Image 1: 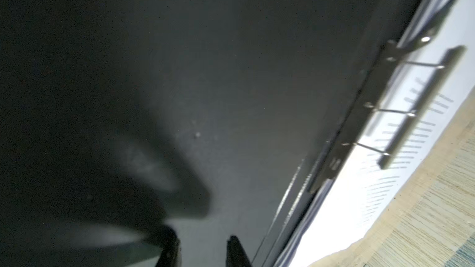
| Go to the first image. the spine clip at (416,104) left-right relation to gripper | right |
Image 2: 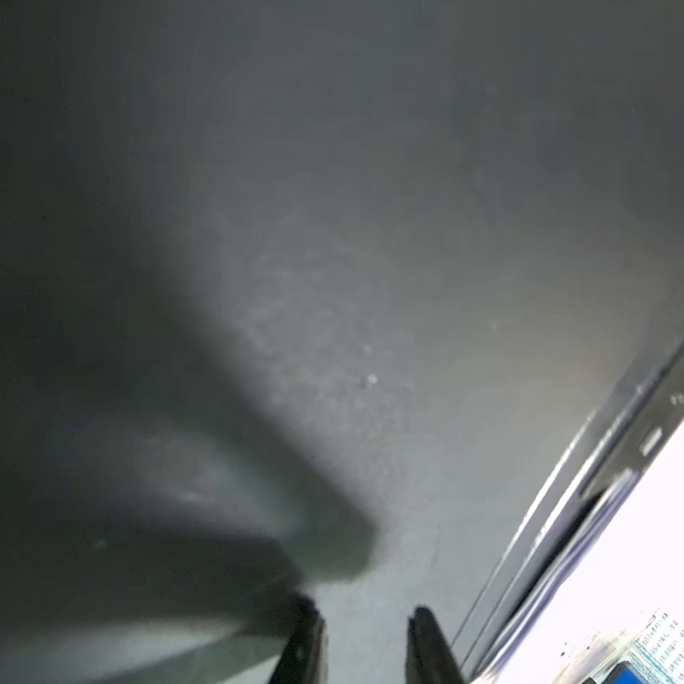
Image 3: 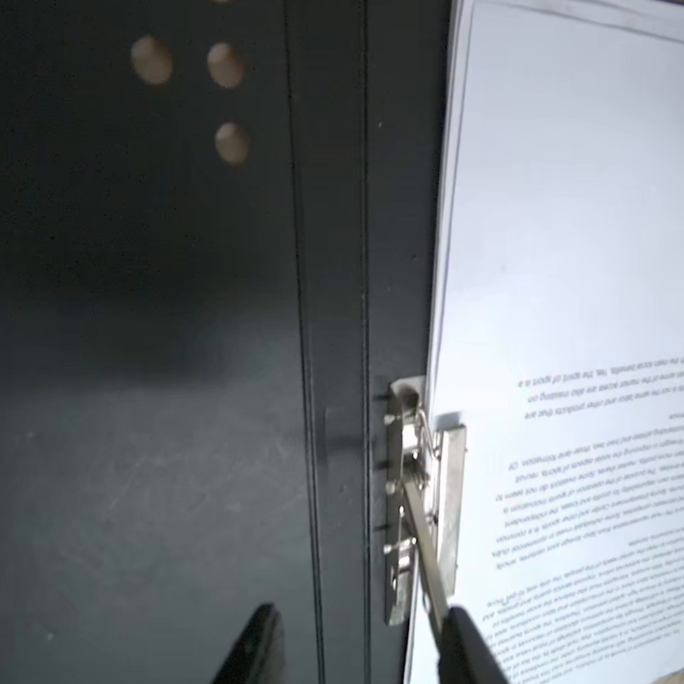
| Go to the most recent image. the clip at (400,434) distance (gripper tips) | 3 inches |
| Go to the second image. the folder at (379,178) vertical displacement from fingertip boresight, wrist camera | up by 3 inches |
